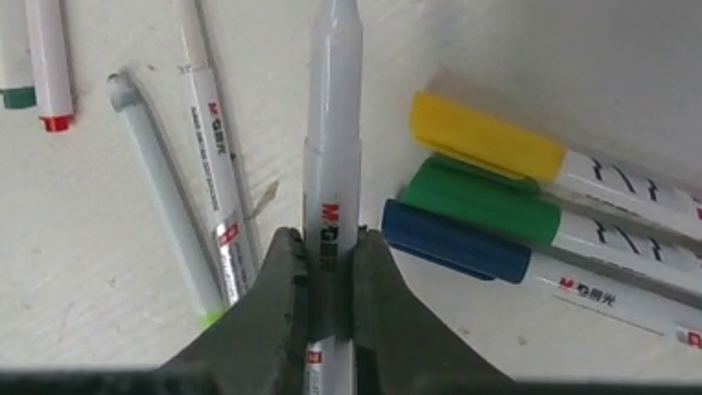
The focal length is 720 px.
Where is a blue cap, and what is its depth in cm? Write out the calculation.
Position in the image: (472, 251)
Edge pixels: (381, 220), (525, 271)
Apparent size = √((525 - 381)² + (271 - 220)²) = 153 px
Actual size ≈ 4.1 cm
Distance = focal length × actual size / apparent size = 720 × 4.1 / 153 = 19.3 cm
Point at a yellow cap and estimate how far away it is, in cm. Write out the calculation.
Position in the image: (468, 135)
Edge pixels: (412, 113), (559, 171)
Apparent size = √((559 - 412)² + (171 - 113)²) = 158 px
Actual size ≈ 4.1 cm
Distance = focal length × actual size / apparent size = 720 × 4.1 / 158 = 18.7 cm
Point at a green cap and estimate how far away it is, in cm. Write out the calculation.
Position in the image: (463, 192)
Edge pixels: (414, 177), (559, 226)
Apparent size = √((559 - 414)² + (226 - 177)²) = 153 px
Actual size ≈ 4.0 cm
Distance = focal length × actual size / apparent size = 720 × 4.0 / 153 = 18.8 cm
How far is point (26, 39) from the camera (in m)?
0.212
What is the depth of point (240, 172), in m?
0.212
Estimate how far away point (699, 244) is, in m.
0.187
